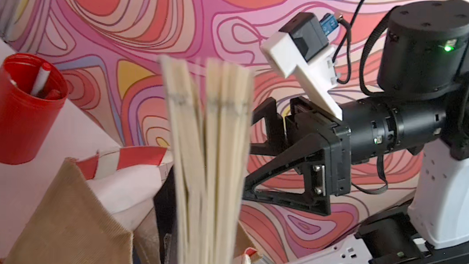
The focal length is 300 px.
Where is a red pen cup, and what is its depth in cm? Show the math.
Position in the image: (18, 117)
Edges: (0, 162), (42, 59)
Apparent size = sqrt((42 - 0)**2 + (162 - 59)**2) = 111 px
Physical size ~ 18.4 cm
Distance from the camera = focal length * physical size / apparent size = 300 * 18.4 / 111 = 49.7 cm
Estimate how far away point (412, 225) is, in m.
0.438
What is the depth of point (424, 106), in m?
0.286
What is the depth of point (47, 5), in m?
0.731
